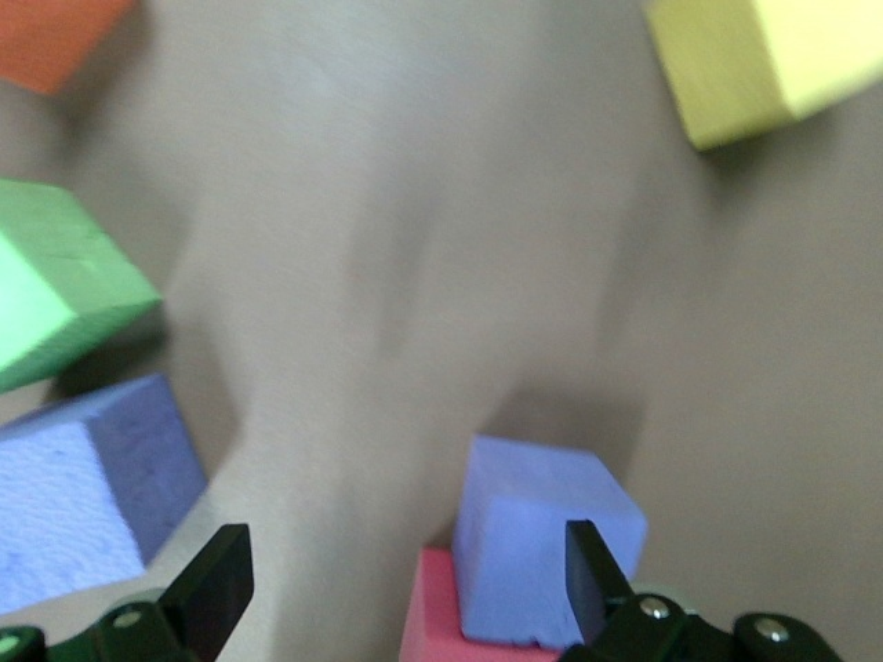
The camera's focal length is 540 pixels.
**Question:** For the green block at x=72, y=290 to come early in a sideways sweep across the picture, which side should the sweep start on, left or right?
**Answer:** Left

**Question:** Is the horizontal gap from the red-orange block at x=47, y=35 to the left edge bigger than half the image width?
**Answer:** No

**Question:** To stop the green block at x=72, y=290 from being pushed sideways into the purple block at x=526, y=488, which side of the green block at x=72, y=290 should a stopper go on, right or left, as the camera sees it?
**Answer:** Right

**Question:** With pixel rows counted downward from the top edge, which has the larger row number, the red-orange block at x=47, y=35 or the green block at x=72, y=290?
**Answer:** The green block

**Question:** A caption banner slides in from one edge of the photo. From which edge, top or bottom, must it come to cover the purple block at x=526, y=488 before the green block at x=72, y=290?
**Answer:** Bottom

**Question:** Which of the red-orange block at x=47, y=35 or the purple block at x=526, y=488 does not have the other one to its left, from the camera's view?
**Answer:** The red-orange block

